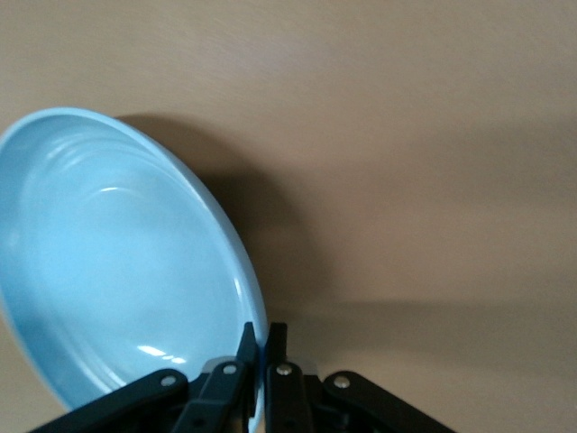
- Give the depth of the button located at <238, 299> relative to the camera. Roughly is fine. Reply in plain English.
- I'd need a view that shows the button, and this one doesn't.
